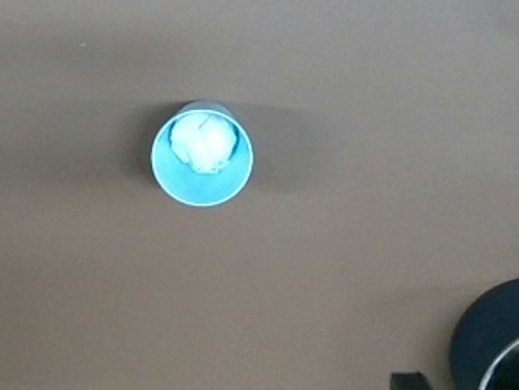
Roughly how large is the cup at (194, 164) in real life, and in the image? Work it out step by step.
Actual span ≈ 8.2 cm
Edge pixels: (167, 192), (237, 122)
Span in the image = √((237 − 167)² + (192 − 122)²) = 99 px
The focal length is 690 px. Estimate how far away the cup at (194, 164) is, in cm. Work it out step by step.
Distance = focal length × actual span ÷ span in the image = 690 × 8.2 ÷ 99 = 57.2 cm
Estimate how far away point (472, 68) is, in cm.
58.7
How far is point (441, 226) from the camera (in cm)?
62.5
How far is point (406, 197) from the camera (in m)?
0.617
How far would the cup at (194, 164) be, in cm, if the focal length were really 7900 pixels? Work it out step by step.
Distance = focal length × actual span ÷ span in the image = 7900 × 8.2 ÷ 99 = 654.3 cm
